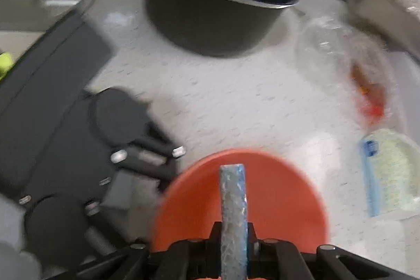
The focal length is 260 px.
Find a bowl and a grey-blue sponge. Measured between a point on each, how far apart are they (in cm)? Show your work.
Bowl: at (278, 200), depth: about 21.6 cm
Grey-blue sponge: at (233, 224), depth: about 10.0 cm
Gap in the image plane: about 3.7 cm
Depth gap = 21.6 - 10.0 = 11.6 cm
Total distance = sqrt(gap in the image plane^2 + depth gap^2) = sqrt(3.7^2 + 11.6^2) = 12.2 cm
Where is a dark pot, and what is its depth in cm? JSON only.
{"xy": [219, 1], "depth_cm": 22.4}
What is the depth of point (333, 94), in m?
0.392
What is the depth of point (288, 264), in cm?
8.0
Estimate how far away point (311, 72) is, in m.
0.388
